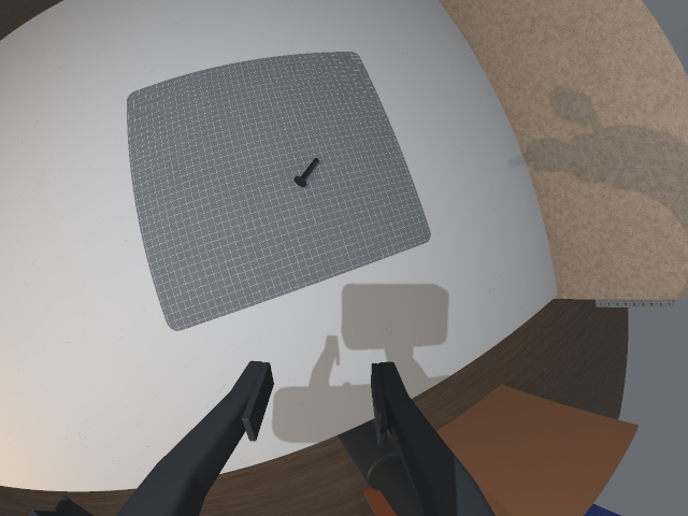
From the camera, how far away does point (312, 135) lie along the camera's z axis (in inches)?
15.69

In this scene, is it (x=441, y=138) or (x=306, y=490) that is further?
(x=306, y=490)

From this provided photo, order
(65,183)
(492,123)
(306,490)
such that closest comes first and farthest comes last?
(65,183)
(492,123)
(306,490)

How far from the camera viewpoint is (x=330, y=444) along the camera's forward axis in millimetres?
1223

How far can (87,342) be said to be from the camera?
0.887ft

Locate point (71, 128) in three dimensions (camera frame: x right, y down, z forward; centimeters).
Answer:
(-44.9, -21.3, 27.0)

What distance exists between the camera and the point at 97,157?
0.950ft

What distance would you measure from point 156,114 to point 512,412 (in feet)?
6.438

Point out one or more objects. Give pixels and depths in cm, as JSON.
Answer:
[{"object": "bolt", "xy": [305, 173], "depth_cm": 37.8}]

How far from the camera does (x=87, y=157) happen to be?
0.283 metres

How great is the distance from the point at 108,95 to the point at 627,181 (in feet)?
3.136

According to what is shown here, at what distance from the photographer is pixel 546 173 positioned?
20.43 inches

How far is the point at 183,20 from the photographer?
33.5 cm

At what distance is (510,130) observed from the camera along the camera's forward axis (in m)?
0.558

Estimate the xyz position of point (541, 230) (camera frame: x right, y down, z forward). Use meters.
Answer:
(0.477, -0.066, 0.561)

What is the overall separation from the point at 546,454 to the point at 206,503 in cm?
175.4

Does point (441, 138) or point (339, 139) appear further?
point (441, 138)

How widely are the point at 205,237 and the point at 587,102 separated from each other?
2.419 ft
